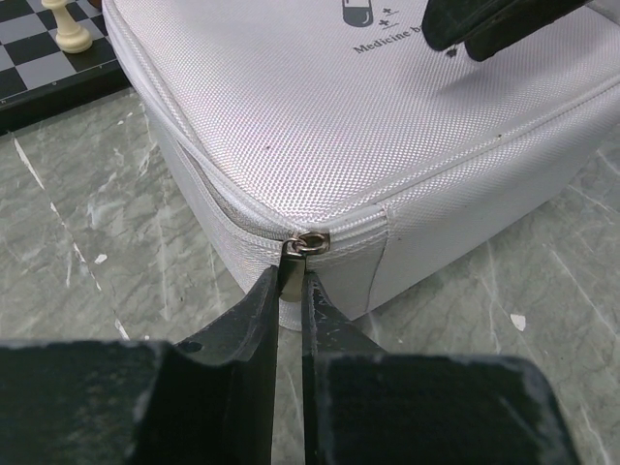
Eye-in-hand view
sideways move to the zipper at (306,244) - Right: 5 millimeters.
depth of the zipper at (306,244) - 128 millimeters.
